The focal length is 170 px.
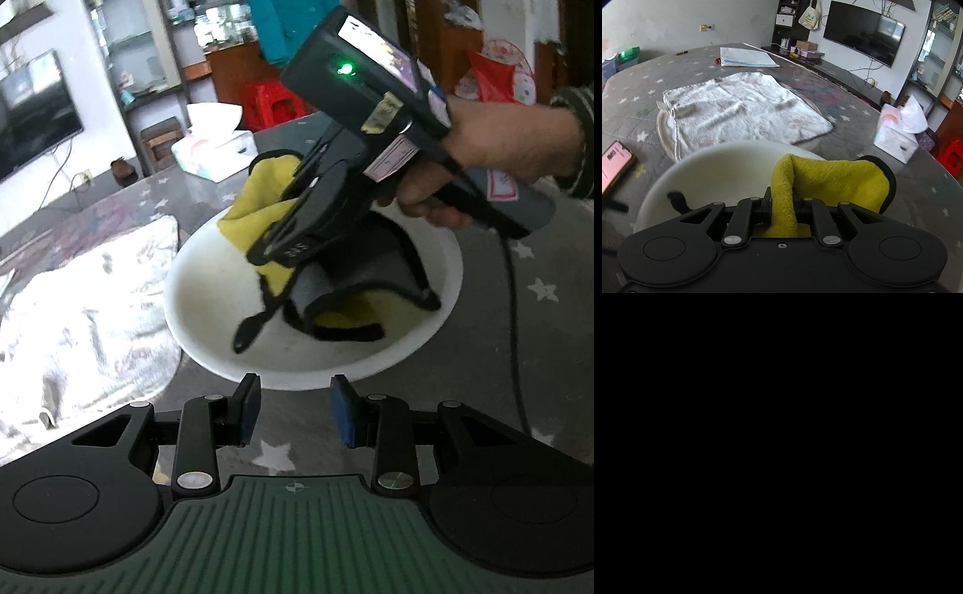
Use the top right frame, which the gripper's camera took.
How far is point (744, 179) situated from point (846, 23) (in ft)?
8.172

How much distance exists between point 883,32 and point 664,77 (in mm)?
2282

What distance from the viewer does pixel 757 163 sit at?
188 millimetres

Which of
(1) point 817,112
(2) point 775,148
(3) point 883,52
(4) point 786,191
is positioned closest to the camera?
(4) point 786,191

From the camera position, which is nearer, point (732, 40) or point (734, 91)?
point (734, 91)

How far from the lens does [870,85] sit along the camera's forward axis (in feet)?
6.270

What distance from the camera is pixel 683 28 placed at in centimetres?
136.2

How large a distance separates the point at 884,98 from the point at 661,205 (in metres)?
2.004

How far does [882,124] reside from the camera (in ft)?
0.934

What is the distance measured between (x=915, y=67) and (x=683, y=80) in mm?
1886

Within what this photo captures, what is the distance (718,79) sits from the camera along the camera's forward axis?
0.388 m

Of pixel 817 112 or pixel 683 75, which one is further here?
pixel 683 75

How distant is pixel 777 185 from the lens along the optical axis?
0.117m

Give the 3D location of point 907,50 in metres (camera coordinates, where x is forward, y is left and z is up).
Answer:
(1.345, -1.522, 1.196)

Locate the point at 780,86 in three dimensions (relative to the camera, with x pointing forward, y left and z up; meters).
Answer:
(0.404, 0.005, 0.157)

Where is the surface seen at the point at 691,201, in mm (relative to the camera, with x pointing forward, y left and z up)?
(151, 94, -55)

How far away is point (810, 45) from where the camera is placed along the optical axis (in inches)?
83.69

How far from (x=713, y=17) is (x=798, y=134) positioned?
223.9cm

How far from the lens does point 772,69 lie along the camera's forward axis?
0.498 metres

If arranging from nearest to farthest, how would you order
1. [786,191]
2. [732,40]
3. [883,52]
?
[786,191]
[883,52]
[732,40]

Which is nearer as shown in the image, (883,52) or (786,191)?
(786,191)

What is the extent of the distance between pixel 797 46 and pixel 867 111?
2.259 metres

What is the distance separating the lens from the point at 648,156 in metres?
0.193
